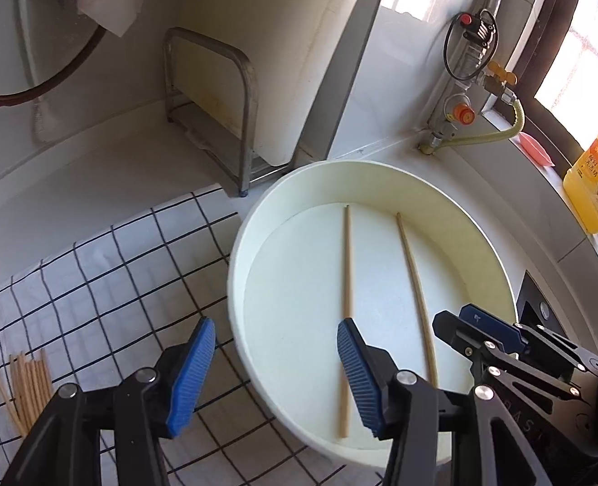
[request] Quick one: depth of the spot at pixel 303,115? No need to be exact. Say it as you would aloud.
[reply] Two hundred twenty-five millimetres.
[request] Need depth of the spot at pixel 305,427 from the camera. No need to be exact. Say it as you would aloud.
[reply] One hundred seventy-nine millimetres.
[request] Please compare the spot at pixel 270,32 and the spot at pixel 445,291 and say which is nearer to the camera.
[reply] The spot at pixel 270,32.
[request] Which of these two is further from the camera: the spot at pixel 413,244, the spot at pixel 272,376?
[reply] The spot at pixel 413,244.
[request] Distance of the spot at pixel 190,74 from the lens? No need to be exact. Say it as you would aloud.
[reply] Two hundred eighty-five millimetres.
